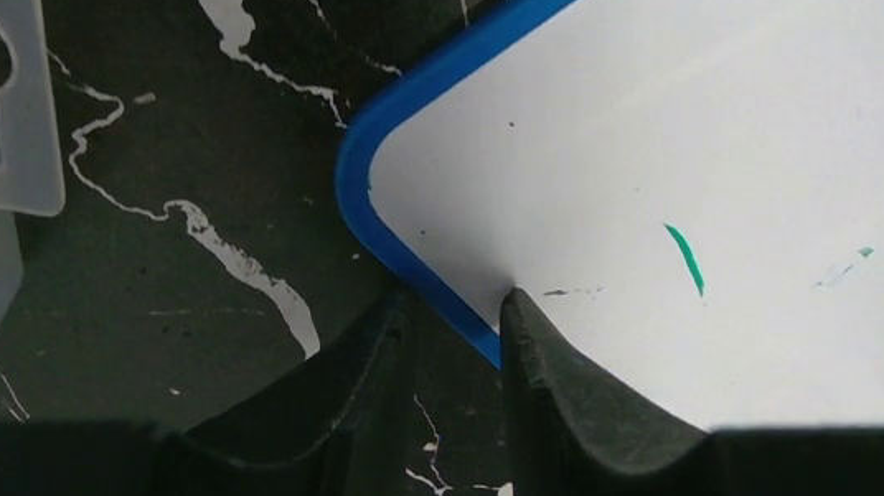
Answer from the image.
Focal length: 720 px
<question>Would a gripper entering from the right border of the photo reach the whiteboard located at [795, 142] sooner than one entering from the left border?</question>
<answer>yes</answer>
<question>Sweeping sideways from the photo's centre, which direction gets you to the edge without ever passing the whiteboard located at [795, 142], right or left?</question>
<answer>left</answer>
